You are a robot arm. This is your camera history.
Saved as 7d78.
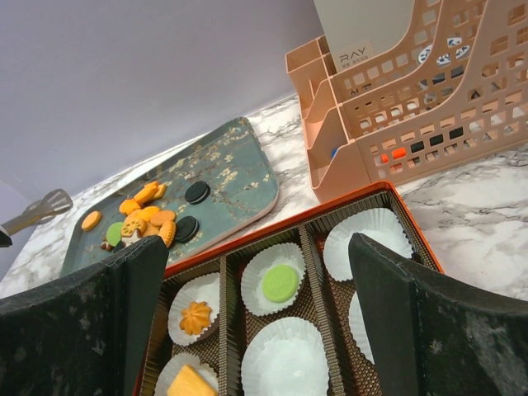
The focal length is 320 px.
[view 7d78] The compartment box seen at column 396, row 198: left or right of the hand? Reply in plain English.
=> Measured against the claw, the compartment box seen at column 396, row 198 lies right.
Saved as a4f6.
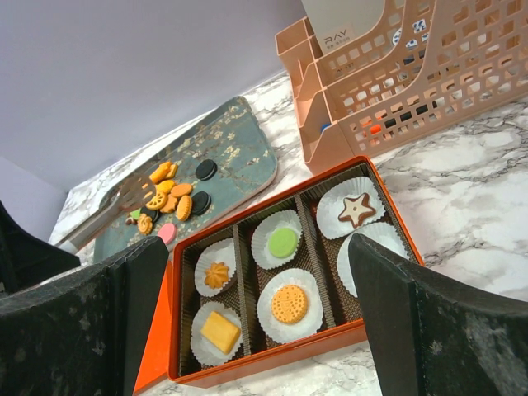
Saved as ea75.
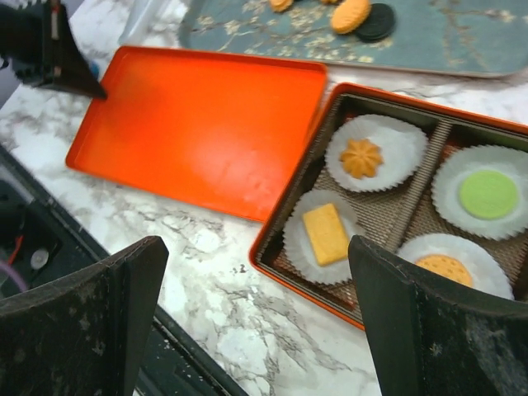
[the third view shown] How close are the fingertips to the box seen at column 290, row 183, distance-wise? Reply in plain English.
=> Measured at the fingertips, my distance to the box seen at column 290, row 183 is 0.172 m.
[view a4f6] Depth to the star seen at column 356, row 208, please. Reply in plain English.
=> The distance from the camera to the star seen at column 356, row 208 is 0.426 m.
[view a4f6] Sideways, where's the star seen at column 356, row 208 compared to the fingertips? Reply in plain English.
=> Measured left/right from the fingertips, the star seen at column 356, row 208 sits 0.125 m to the right.
